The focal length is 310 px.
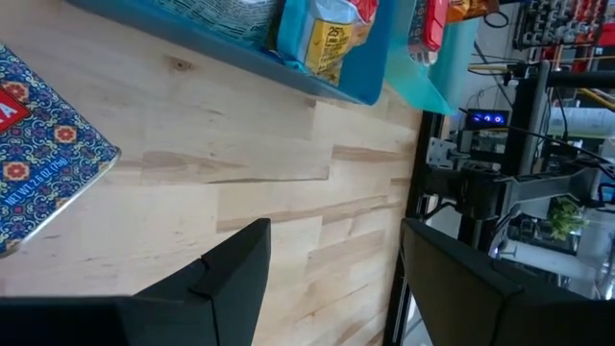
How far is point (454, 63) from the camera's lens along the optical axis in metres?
0.544

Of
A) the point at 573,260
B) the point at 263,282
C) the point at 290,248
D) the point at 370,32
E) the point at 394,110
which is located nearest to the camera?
the point at 263,282

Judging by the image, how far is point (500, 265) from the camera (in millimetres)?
70

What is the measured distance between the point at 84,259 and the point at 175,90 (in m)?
0.121

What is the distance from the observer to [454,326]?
75 mm

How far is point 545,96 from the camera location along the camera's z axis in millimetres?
917

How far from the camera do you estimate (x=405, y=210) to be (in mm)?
597

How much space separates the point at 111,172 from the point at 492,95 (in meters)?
4.385

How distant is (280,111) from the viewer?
29.4 centimetres

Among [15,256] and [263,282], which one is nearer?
[263,282]

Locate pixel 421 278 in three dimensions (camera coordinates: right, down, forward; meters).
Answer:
(0.032, 0.030, 0.090)

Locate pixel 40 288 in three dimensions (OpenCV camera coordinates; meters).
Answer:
(-0.152, 0.064, 0.174)

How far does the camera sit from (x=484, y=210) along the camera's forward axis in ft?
1.673

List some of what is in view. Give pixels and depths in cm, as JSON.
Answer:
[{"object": "small patterned tin", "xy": [39, 183], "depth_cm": 13.0}]

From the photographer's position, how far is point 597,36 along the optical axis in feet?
14.945

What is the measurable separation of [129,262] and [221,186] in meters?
0.085

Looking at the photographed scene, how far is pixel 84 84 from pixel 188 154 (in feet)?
0.252

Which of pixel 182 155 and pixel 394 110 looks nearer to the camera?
pixel 182 155
